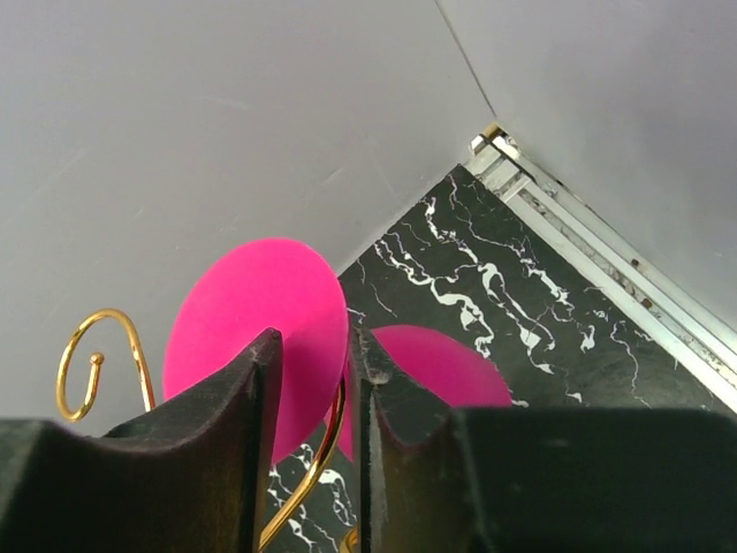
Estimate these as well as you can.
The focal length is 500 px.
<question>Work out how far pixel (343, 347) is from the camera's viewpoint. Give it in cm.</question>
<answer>around 14.2 centimetres</answer>
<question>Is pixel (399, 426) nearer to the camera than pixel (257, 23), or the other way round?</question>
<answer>pixel (399, 426)</answer>
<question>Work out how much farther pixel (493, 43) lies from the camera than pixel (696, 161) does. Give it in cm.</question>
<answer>around 10.9 centimetres</answer>
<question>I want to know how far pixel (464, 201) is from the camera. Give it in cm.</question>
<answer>around 53.6 centimetres</answer>
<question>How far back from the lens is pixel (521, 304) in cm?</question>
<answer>around 47.3 centimetres</answer>
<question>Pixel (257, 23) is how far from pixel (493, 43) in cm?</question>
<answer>around 17.3 centimetres</answer>
